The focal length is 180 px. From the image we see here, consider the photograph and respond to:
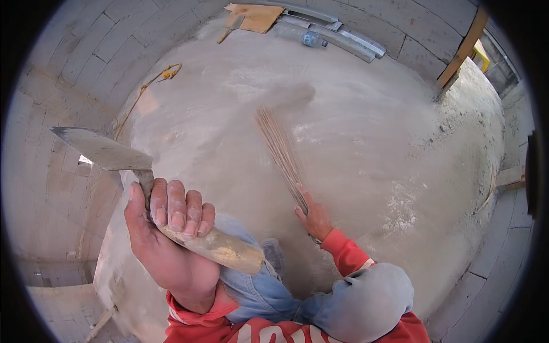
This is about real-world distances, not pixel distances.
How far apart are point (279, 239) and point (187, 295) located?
504 mm

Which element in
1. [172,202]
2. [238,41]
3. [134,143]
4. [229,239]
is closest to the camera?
[172,202]

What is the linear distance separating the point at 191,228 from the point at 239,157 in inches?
22.67

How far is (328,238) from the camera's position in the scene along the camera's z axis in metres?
0.436

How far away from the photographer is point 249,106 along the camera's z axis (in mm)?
731

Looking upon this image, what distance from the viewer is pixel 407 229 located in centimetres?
49.1

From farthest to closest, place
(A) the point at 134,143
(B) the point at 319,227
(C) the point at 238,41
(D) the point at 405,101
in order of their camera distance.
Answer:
(A) the point at 134,143
(C) the point at 238,41
(D) the point at 405,101
(B) the point at 319,227

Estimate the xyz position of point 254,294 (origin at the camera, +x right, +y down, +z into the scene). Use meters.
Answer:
(-0.027, 0.203, 0.245)

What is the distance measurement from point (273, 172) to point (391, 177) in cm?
45.2

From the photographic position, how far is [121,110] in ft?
3.575

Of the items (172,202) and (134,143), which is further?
(134,143)

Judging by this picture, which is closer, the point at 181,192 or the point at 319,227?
the point at 181,192

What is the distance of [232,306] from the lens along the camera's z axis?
0.188m

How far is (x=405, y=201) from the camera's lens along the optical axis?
1.690ft

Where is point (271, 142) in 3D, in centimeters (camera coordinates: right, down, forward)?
(0.2, -10.5, 57.9)

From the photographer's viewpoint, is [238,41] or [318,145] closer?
[318,145]

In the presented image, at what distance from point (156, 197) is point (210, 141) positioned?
65.7cm

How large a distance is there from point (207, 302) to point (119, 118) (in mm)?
1692

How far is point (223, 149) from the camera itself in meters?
0.717

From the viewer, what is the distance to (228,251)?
15.3 centimetres

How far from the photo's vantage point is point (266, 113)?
0.622 metres

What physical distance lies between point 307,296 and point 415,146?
2.334ft

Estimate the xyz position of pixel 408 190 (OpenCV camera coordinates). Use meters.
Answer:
(0.526, 0.063, 0.517)
